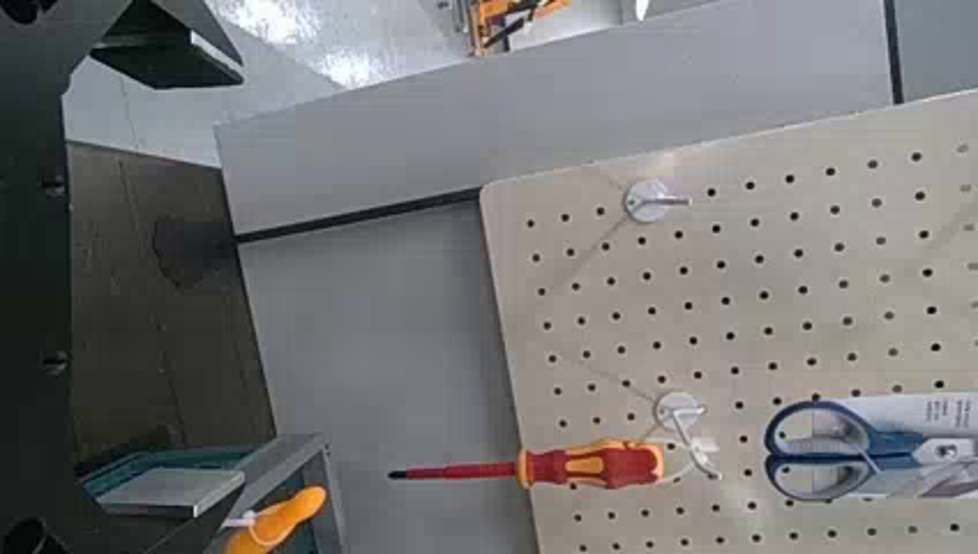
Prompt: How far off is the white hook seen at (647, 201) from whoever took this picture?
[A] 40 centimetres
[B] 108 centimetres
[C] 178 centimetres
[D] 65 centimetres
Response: A

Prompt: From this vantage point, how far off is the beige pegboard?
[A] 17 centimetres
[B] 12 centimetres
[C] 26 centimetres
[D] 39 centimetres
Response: D

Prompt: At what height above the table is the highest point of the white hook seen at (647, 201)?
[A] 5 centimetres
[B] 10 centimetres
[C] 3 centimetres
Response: C

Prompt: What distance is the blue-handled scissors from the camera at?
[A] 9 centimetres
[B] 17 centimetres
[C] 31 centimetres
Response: C

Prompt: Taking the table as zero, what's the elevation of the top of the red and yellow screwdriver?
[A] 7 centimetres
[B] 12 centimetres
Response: B

